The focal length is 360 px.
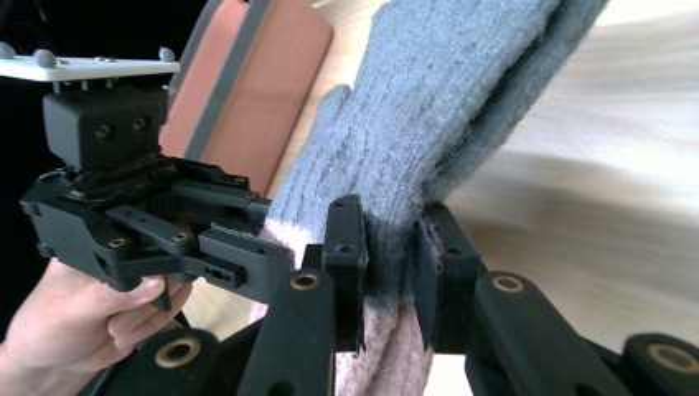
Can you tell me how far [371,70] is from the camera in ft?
0.410

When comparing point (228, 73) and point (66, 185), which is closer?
point (66, 185)

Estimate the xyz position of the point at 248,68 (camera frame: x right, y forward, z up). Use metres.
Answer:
(-0.089, 0.315, 0.114)

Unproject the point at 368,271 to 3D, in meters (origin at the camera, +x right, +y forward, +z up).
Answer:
(0.005, 0.095, -0.019)

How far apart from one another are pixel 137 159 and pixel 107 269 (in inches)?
2.56

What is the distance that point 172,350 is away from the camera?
0.178 ft

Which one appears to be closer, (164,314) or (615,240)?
(615,240)

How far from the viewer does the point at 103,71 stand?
156mm

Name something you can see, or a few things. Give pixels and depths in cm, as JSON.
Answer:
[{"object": "glove", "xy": [437, 131], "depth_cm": 8.9}]

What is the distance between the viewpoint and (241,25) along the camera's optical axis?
0.304 metres

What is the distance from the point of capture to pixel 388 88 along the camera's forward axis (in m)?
0.109

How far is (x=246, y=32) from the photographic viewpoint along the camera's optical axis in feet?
1.007

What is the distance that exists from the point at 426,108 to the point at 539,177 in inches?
4.18

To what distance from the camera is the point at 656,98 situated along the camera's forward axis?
0.146 metres

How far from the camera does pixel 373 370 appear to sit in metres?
0.091

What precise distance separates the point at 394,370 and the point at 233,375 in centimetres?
4.9

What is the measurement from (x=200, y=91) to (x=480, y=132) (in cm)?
45.8
